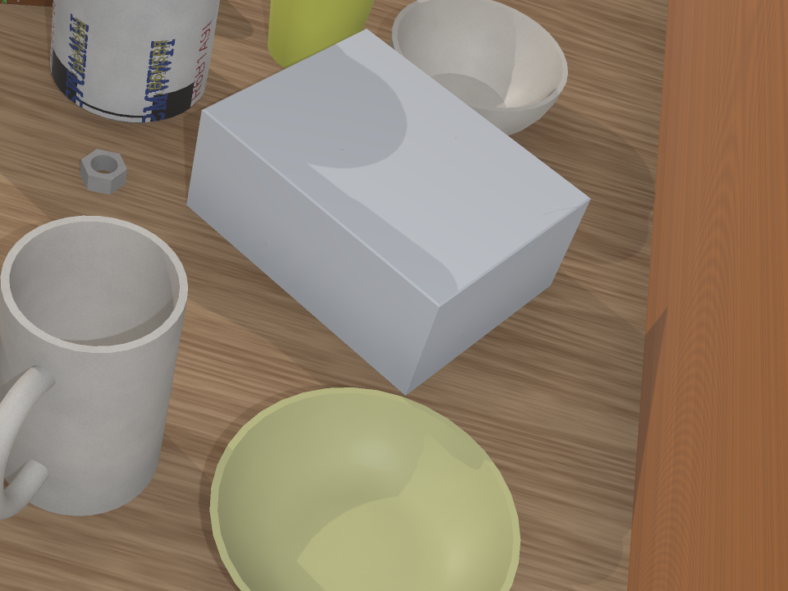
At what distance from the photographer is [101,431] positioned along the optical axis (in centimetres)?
49.8

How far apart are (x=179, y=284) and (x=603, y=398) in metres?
0.237

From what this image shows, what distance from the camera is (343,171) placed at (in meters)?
0.611

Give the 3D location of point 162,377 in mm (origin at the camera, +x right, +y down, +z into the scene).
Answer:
(-85, 30, 498)

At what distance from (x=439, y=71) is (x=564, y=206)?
0.174m

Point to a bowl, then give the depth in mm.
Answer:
(484, 57), 776 mm

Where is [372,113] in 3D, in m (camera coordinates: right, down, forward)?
(-0.010, -0.086, 0.643)

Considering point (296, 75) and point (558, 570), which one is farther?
point (296, 75)

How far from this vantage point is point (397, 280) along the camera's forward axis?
0.580 meters

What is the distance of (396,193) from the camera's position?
2.001ft

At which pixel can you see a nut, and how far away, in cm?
[104,164], 66.4 cm

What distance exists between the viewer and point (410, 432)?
57.6 cm

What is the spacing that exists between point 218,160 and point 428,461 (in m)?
0.172

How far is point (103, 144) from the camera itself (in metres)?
0.679

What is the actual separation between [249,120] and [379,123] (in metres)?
0.062

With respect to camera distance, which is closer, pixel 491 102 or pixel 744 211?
pixel 744 211

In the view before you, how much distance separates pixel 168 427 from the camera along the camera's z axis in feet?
1.887

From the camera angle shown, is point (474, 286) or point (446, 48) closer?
point (474, 286)

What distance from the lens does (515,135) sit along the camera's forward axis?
0.757m
